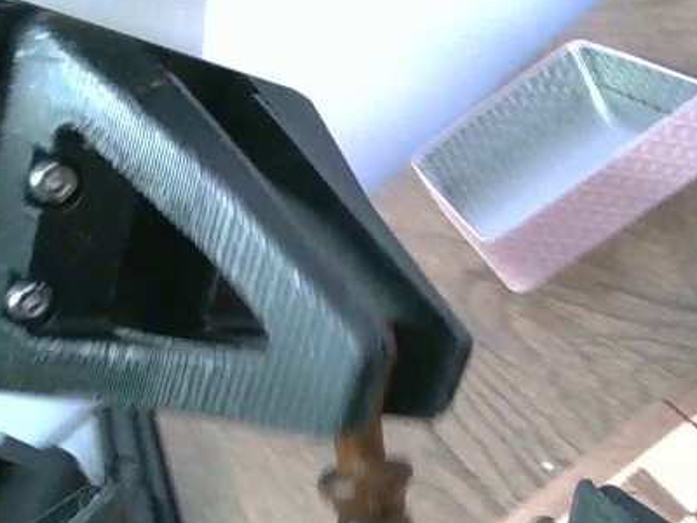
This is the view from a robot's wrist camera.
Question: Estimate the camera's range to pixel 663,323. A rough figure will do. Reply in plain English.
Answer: I'd say 15 inches.

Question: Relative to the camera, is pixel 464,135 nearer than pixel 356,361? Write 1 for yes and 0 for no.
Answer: 0

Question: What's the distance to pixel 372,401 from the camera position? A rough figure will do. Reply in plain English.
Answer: About 3 inches from the camera.

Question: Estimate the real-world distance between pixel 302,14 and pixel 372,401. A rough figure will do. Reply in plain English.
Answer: Around 25 inches.

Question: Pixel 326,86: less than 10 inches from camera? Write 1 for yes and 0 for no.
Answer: 0

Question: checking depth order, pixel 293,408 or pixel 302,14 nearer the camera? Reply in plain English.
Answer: Looks like pixel 293,408.

